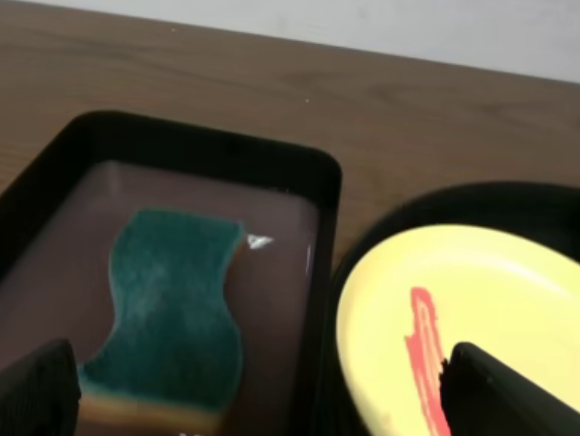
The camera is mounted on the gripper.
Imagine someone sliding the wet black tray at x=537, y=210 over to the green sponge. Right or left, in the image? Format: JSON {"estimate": "left"}
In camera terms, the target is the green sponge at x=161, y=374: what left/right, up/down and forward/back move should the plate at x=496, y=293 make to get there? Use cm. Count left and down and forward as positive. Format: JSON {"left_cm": 18.6, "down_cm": 1.8, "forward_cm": -8.6}
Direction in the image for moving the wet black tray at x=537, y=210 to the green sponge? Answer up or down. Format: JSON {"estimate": "down"}
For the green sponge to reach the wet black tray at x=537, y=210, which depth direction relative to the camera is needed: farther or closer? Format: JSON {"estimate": "farther"}
